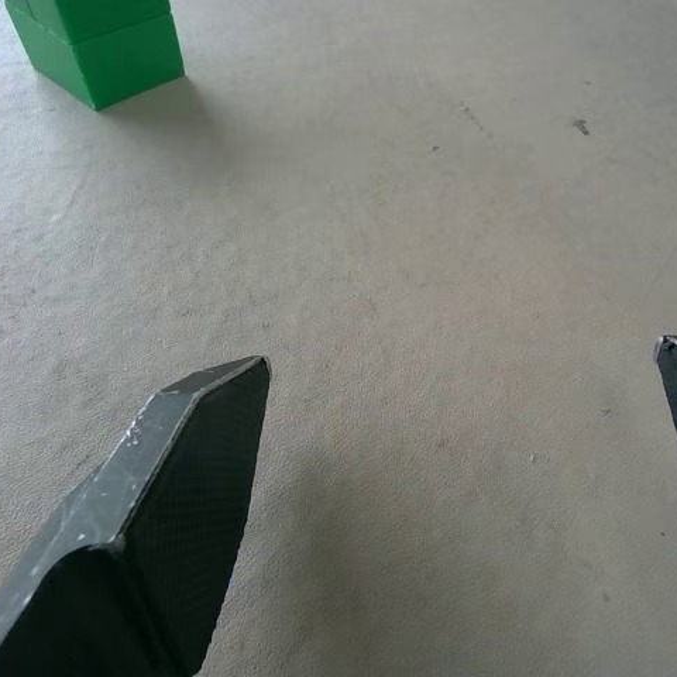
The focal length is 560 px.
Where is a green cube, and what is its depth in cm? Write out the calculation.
Position in the image: (102, 69)
Endpoints: (28, 55), (179, 55)
Apparent size = 179 − 28 = 151 px
Physical size ≈ 4.5 cm
Distance from the camera = focal length × physical size ÷ apparent size = 560 × 4.5 ÷ 151 = 16.7 cm
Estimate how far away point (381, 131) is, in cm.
17.3
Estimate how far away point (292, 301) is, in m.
0.131
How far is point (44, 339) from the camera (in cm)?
11.7
